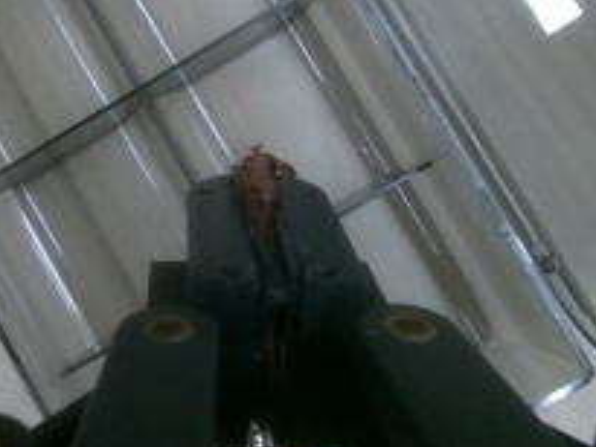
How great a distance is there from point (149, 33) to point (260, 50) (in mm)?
36

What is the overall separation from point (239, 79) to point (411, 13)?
0.06 m

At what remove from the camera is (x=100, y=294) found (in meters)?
0.20

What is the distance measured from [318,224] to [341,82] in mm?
115

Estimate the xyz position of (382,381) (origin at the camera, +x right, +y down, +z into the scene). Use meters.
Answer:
(0.008, 0.016, 0.068)

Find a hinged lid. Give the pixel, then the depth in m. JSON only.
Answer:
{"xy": [594, 53], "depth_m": 0.209}

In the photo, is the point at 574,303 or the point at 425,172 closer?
the point at 574,303

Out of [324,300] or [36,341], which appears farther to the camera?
[36,341]

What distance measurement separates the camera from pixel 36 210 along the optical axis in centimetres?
19.4

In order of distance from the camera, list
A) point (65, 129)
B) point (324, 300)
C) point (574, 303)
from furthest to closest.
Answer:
point (65, 129) > point (574, 303) > point (324, 300)

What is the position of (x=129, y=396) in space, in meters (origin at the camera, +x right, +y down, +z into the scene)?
(-0.016, 0.017, 0.061)

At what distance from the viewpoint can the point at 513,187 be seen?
207mm

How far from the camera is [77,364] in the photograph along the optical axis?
0.20 meters

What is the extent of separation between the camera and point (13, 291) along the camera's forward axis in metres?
0.20

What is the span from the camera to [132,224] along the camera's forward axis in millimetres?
197

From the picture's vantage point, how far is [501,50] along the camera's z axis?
0.21 m

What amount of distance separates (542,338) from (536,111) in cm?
7.0

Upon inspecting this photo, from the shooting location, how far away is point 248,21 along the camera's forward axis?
0.597ft
